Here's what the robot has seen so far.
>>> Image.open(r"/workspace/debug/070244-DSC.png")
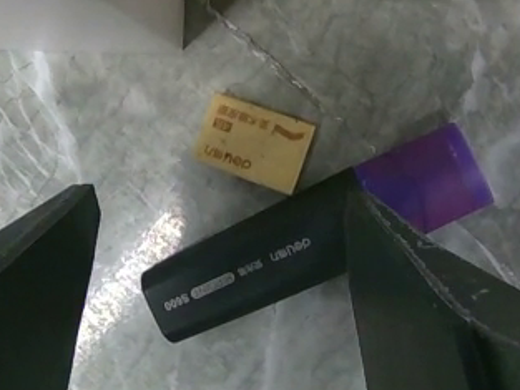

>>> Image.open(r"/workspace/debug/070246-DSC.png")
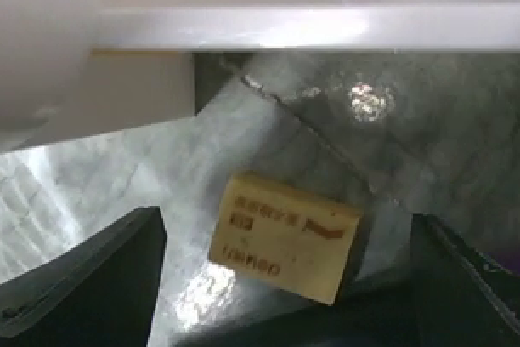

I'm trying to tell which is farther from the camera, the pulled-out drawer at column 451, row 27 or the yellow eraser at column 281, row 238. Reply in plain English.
My answer is the yellow eraser.
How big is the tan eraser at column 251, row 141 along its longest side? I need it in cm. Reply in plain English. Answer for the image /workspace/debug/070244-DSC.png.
I make the tan eraser at column 251, row 141 about 3.2 cm.
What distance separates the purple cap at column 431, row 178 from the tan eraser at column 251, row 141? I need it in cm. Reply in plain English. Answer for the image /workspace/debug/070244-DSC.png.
5.2 cm or so.
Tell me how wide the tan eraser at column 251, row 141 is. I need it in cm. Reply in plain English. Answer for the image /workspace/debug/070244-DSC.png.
It's about 2.2 cm across.
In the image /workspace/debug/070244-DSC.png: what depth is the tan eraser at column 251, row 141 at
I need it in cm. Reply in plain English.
19.3 cm, roughly.
